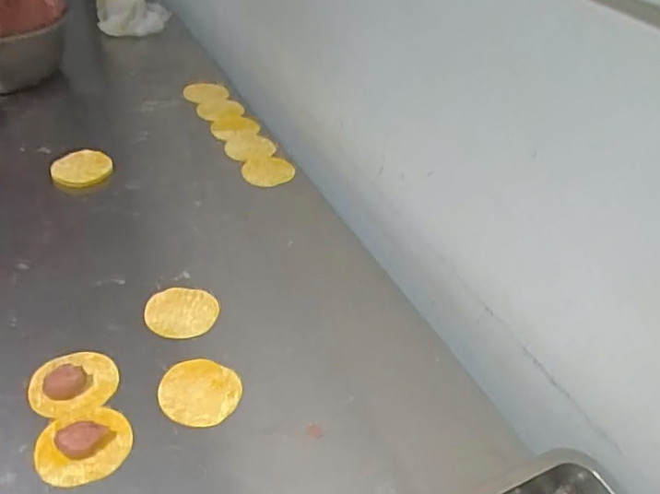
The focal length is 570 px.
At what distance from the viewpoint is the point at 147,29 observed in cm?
127.9

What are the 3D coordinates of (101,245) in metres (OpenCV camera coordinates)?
(-0.317, -0.002, 0.792)

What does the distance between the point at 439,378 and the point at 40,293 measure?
1.584 feet

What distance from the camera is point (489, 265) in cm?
66.9

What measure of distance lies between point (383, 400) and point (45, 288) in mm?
426

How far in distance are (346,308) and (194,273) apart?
0.202 metres

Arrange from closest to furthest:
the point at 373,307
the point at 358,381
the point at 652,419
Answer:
the point at 652,419
the point at 358,381
the point at 373,307

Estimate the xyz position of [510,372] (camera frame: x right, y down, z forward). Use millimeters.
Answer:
(208, 145, 659)

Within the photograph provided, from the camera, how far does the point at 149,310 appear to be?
67.4 cm

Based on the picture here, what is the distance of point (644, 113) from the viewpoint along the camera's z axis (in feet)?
1.429

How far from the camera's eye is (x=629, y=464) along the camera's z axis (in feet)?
1.806

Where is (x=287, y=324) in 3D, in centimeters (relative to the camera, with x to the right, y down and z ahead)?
(-5.2, 9.4, 69.1)

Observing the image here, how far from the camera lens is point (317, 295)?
72.8 centimetres

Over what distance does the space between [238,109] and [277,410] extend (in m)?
0.640

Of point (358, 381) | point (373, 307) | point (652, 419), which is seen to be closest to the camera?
point (652, 419)

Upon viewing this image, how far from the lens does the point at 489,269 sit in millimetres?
669

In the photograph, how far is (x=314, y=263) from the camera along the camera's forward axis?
0.769 m

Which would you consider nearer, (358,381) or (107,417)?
(107,417)

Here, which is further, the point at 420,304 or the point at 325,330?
the point at 420,304

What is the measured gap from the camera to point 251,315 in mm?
694

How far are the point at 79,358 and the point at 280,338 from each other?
22.0 centimetres

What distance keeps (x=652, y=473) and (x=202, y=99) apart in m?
0.901

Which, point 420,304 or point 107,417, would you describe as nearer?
point 107,417
